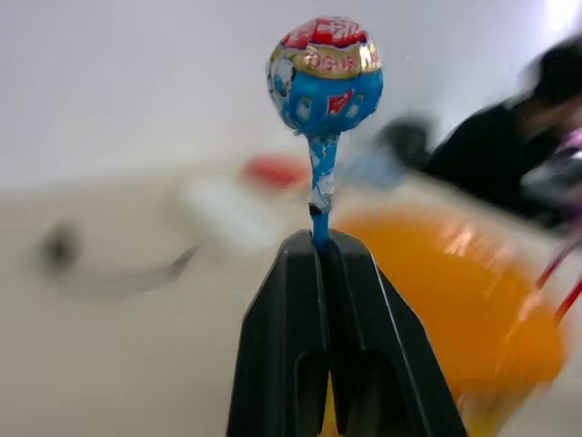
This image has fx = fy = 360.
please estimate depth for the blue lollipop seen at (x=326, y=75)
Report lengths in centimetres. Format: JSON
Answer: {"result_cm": 8.4}
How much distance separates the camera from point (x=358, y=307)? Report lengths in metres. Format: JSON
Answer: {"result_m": 0.065}
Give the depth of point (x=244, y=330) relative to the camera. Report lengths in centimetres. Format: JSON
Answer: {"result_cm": 6.4}
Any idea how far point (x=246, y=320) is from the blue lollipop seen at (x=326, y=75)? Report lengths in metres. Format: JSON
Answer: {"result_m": 0.058}
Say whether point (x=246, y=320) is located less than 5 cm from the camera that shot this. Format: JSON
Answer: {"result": false}
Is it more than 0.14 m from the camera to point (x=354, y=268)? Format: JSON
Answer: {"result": false}
